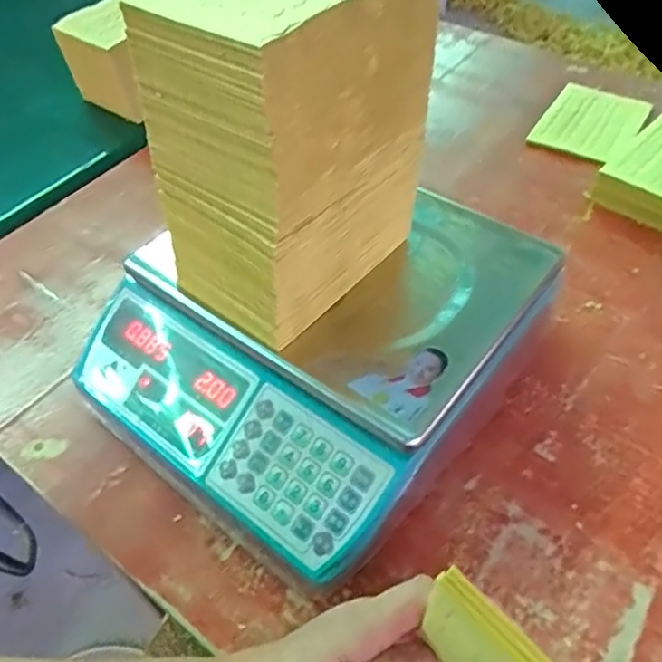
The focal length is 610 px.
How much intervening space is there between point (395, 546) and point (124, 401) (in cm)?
24.3

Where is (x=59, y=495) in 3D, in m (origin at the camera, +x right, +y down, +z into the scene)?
(-0.217, 0.132, 0.487)

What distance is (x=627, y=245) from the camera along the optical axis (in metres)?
0.64

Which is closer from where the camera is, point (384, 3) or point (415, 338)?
point (384, 3)

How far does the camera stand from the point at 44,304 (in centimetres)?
63.8

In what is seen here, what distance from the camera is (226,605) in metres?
0.43

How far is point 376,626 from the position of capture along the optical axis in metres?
0.32

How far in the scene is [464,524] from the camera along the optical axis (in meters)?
0.46

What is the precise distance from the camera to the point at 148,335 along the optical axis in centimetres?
50.6

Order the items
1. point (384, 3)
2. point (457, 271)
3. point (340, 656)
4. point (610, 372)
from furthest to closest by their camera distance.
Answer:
point (610, 372) → point (457, 271) → point (384, 3) → point (340, 656)

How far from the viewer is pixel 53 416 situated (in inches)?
21.38

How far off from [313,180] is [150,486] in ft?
0.92

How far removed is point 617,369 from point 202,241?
37.5 centimetres

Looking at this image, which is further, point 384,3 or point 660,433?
point 660,433

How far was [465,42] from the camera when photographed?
964 mm

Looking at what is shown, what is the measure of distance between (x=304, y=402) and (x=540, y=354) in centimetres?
23.5

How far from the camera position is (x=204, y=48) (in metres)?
0.33

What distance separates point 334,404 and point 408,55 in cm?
23.5

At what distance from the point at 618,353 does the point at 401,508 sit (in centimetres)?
26.0

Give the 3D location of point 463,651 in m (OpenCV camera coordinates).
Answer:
(0.065, 0.158, 0.299)

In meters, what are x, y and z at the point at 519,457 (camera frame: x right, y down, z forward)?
(0.151, 0.102, 0.486)

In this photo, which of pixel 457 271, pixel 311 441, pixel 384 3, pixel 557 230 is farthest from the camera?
pixel 557 230
